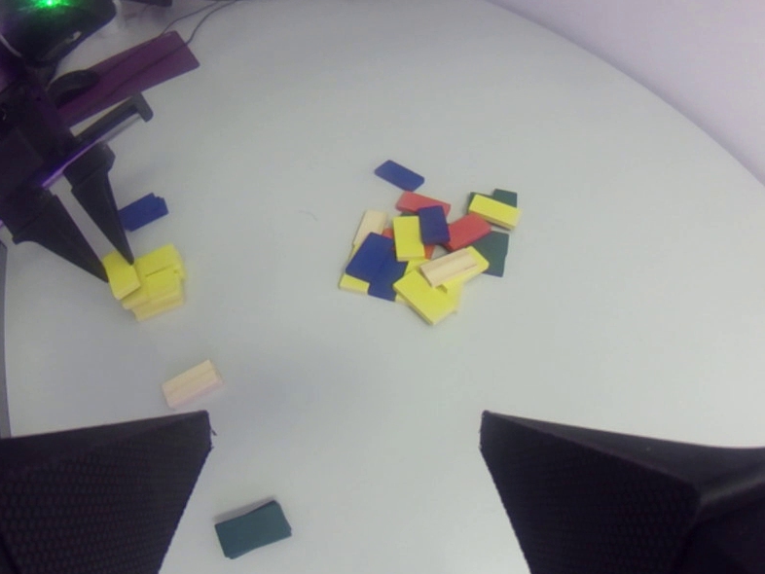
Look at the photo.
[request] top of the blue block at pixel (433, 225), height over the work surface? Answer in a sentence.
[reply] Measured up from the work surface, the highest point of the blue block at pixel (433, 225) is at 0.7 inches.
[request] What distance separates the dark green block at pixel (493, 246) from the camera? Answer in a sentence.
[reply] The distance from the camera to the dark green block at pixel (493, 246) is 13.2 inches.
